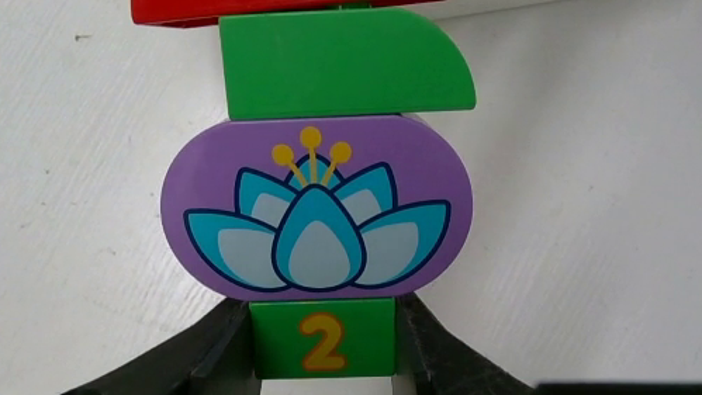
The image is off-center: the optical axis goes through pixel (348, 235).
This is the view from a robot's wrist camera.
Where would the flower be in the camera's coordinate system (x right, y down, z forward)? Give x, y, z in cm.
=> (-0.7, -0.1, 11.4)
